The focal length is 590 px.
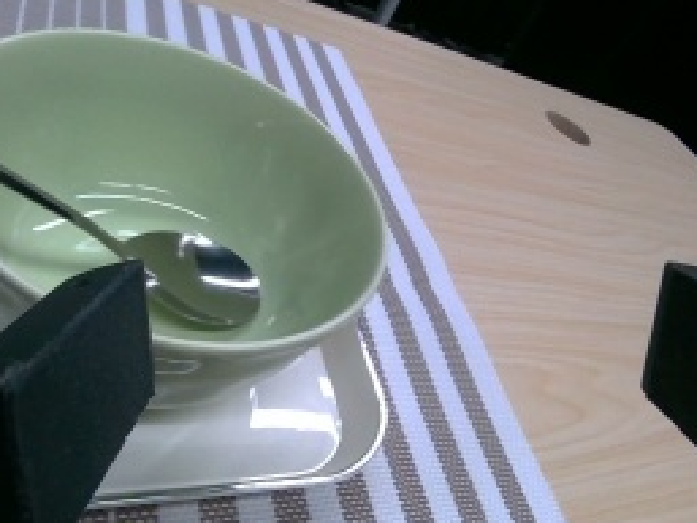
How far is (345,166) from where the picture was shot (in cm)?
19.9

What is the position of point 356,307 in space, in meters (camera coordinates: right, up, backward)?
(0.002, -0.012, -0.151)

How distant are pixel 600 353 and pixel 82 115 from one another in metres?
0.27

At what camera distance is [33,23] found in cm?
28.6

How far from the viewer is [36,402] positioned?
6.2 centimetres

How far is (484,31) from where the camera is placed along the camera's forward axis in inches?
102.96

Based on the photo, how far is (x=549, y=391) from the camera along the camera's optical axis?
0.902 ft

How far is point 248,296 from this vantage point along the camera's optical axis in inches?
8.10

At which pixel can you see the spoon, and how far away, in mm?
[180, 280], 190 mm

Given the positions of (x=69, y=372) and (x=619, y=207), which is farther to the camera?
(x=619, y=207)

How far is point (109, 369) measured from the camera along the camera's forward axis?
78 mm

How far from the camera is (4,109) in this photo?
0.532ft

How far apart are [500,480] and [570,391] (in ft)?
0.25

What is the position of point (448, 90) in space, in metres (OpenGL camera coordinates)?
(0.082, 0.139, -0.476)

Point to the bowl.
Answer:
(150,180)

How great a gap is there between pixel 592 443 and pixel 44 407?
0.25 metres

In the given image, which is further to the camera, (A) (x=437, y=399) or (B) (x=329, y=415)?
(A) (x=437, y=399)

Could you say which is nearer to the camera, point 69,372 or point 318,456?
point 69,372

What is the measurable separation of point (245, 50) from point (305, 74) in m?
0.04
